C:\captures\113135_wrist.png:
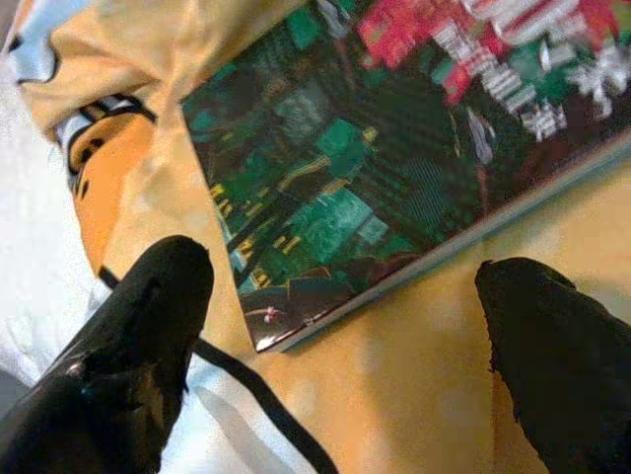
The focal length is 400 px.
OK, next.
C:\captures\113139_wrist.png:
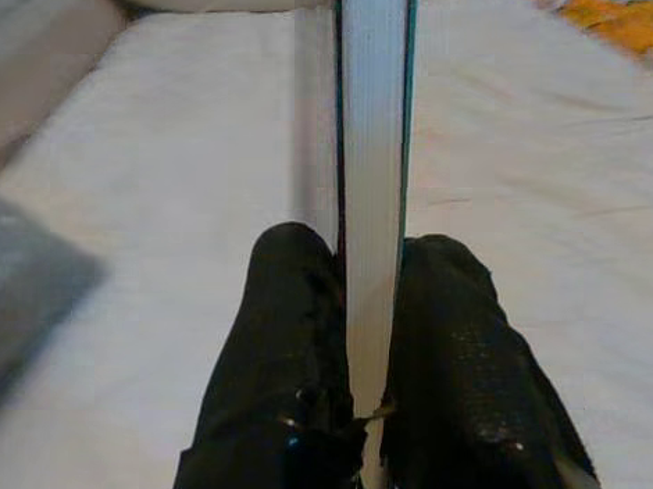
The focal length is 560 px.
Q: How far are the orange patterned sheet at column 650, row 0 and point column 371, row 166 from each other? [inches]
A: 38.7in
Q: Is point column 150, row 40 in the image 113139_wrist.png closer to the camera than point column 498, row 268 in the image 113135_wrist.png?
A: no
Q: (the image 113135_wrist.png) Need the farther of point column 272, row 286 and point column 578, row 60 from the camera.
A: point column 272, row 286
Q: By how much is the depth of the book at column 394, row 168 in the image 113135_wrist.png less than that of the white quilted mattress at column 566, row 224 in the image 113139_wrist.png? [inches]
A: 12.0in
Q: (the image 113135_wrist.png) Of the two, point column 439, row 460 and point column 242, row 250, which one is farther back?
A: point column 242, row 250
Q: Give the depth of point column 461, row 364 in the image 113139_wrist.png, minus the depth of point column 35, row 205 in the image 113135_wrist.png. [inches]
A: -16.7in
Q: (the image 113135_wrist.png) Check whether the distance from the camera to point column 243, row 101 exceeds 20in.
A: no
